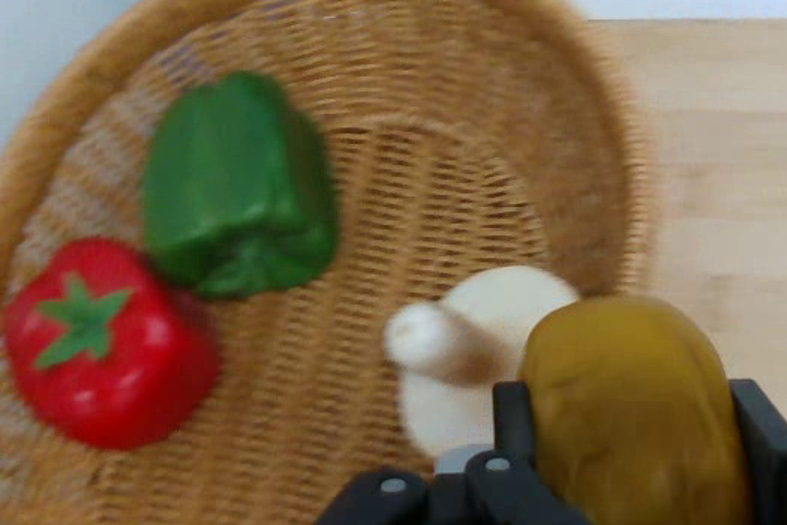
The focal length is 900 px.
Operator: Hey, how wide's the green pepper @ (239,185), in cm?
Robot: Roughly 8.1 cm.
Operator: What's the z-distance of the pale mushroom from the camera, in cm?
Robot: Around 28.9 cm.
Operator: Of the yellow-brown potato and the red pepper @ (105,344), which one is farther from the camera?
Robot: the red pepper
